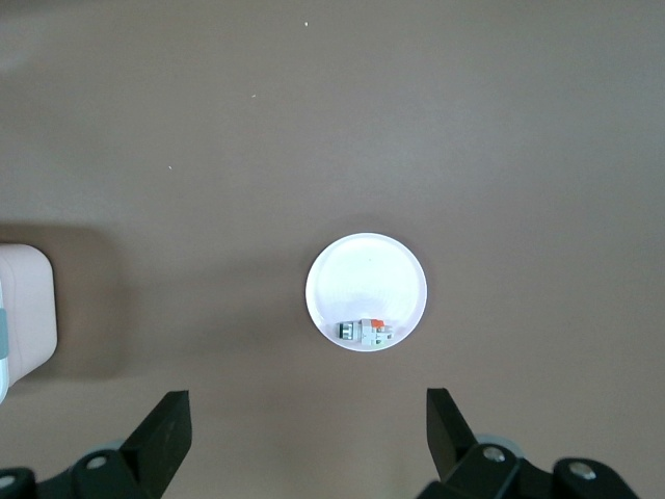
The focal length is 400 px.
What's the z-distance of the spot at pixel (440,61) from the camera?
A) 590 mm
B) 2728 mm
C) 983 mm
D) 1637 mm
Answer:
A) 590 mm
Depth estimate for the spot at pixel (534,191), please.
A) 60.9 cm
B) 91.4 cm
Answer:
A) 60.9 cm
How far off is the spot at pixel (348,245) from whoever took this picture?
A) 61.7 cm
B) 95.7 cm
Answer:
A) 61.7 cm
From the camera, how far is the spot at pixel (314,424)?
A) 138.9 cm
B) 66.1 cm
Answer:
B) 66.1 cm
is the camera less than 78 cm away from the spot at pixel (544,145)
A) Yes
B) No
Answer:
A) Yes
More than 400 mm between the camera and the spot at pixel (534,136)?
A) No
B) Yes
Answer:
B) Yes
